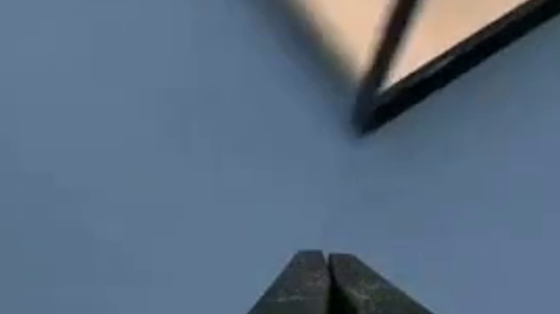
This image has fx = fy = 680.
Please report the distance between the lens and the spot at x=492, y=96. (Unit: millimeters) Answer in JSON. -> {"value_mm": 356}
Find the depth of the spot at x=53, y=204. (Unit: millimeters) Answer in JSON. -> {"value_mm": 323}
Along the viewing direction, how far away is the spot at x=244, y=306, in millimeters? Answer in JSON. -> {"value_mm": 309}
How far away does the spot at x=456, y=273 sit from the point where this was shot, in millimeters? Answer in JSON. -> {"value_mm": 319}
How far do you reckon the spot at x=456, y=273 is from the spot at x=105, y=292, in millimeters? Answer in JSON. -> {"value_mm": 166}
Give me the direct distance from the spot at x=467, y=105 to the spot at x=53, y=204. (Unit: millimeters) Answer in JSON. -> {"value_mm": 217}
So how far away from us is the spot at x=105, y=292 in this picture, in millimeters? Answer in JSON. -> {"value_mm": 309}
